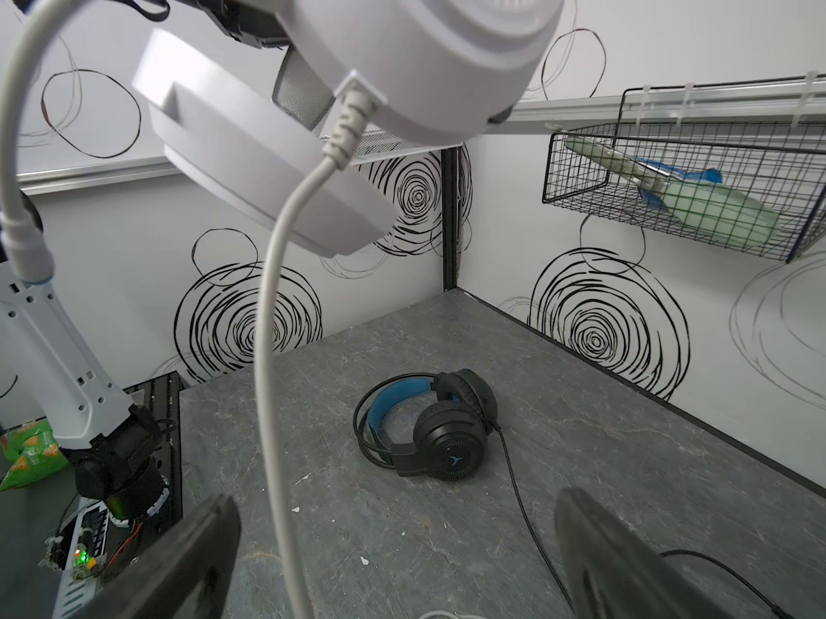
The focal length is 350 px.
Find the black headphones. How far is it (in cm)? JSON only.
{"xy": [453, 426], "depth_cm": 44.6}
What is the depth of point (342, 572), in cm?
40.1
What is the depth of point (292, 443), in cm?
56.4
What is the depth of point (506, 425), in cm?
56.3
